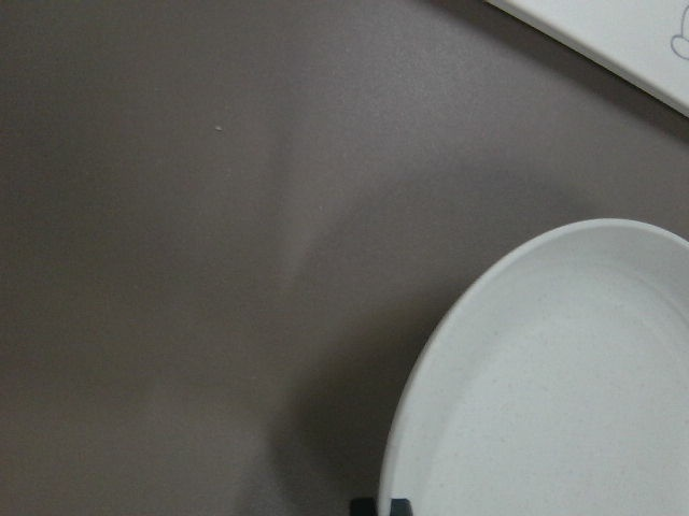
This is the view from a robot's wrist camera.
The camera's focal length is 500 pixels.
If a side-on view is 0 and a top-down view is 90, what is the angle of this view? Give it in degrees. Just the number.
71
